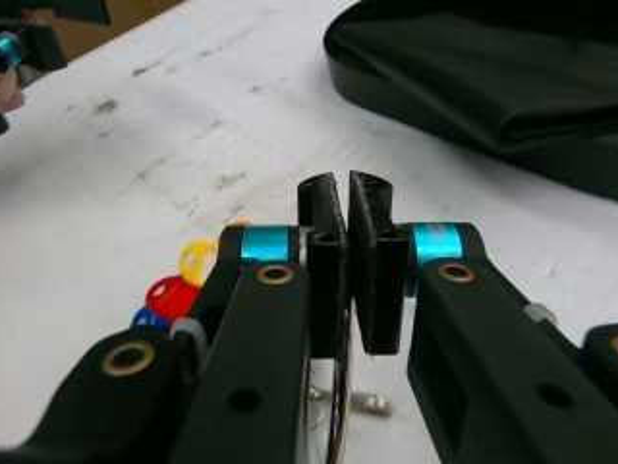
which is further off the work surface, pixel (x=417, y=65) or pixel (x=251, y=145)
pixel (x=417, y=65)

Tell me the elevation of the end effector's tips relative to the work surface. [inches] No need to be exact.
3

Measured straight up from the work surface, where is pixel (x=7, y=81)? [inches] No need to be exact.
3

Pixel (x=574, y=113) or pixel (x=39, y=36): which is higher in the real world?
pixel (x=39, y=36)

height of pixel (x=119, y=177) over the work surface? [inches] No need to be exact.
0

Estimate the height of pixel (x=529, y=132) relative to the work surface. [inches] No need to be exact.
2

